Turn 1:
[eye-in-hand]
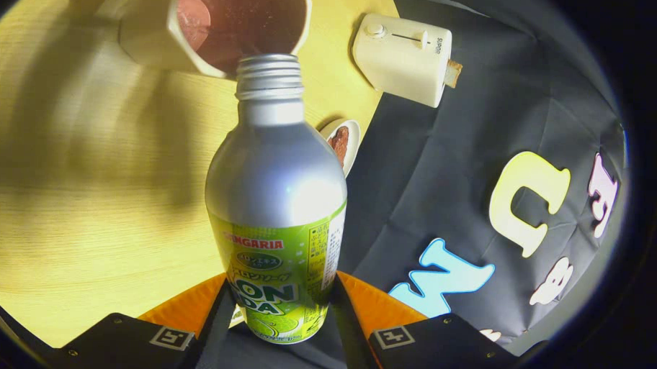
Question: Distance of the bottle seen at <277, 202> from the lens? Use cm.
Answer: 7.9 cm

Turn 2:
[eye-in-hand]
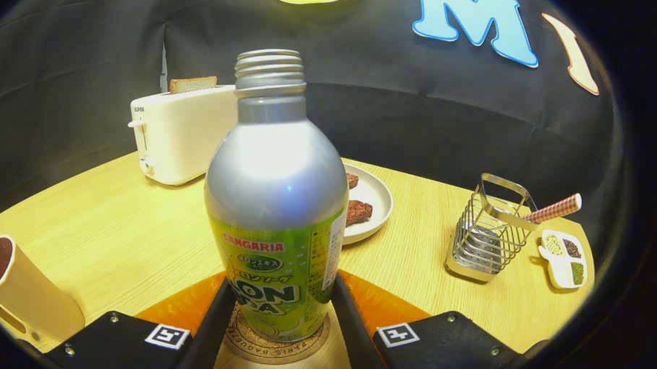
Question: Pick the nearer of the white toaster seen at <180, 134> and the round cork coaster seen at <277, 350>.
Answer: The round cork coaster

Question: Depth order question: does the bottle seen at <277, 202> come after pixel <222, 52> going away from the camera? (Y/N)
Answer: N

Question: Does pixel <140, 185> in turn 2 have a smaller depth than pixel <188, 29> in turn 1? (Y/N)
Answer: N

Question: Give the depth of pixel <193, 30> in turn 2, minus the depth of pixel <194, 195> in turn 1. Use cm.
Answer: 32.9 cm

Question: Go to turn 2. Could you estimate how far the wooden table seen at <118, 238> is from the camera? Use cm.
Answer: 21.1 cm

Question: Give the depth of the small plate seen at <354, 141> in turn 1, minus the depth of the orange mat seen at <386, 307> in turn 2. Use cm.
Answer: 44.7 cm

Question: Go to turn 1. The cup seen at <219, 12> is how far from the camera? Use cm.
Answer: 14.0 cm

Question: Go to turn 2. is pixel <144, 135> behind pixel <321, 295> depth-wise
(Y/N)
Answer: Y

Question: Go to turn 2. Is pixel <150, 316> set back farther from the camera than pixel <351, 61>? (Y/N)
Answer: N

